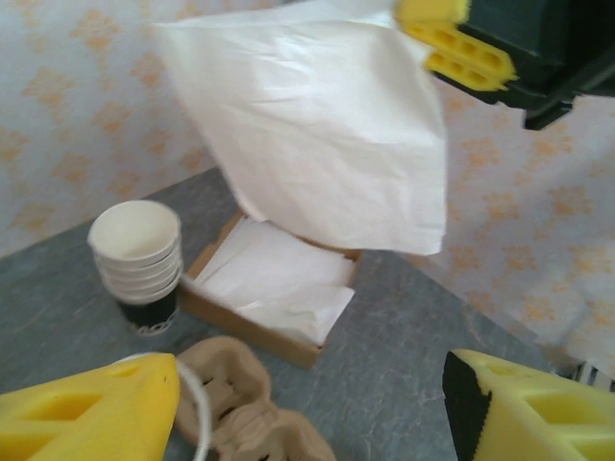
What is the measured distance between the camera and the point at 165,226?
416 mm

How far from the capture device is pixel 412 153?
21.3 centimetres

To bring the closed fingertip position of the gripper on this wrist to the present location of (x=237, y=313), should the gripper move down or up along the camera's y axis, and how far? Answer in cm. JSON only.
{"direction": "down", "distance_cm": 7.0}

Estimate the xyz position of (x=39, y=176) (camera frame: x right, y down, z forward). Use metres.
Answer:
(-0.378, -0.079, 0.538)

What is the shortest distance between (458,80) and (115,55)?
0.498 meters

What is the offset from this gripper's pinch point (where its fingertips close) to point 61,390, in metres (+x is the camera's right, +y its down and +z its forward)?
(-0.048, -0.004, -0.021)

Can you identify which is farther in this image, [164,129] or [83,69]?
[164,129]

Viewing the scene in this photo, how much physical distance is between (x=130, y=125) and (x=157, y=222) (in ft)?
0.877

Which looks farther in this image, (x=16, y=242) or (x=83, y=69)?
(x=16, y=242)

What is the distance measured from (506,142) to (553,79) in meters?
0.427

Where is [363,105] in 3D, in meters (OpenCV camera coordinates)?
(0.034, -0.070, 0.210)

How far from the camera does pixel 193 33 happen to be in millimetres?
203

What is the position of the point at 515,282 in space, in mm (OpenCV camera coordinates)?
(362, 88, 639)

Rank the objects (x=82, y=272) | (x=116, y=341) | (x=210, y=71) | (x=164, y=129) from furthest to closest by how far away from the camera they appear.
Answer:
(x=164, y=129) > (x=82, y=272) > (x=116, y=341) > (x=210, y=71)

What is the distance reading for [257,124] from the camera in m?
0.222

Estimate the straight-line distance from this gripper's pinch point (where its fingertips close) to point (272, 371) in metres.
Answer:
0.440

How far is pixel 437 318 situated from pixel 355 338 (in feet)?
0.513

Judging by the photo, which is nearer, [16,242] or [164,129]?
[16,242]

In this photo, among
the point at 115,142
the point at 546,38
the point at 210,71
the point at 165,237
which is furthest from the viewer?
the point at 115,142

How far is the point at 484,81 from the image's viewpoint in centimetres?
19.1

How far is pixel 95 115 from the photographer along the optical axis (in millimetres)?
550

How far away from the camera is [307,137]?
0.222m

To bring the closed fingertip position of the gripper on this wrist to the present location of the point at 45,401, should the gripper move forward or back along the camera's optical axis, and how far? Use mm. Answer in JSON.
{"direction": "back", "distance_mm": 22}

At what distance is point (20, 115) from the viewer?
1.568ft

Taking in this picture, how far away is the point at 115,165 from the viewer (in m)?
0.623

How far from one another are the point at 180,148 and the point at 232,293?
0.318 metres

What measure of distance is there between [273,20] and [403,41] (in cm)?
6.8
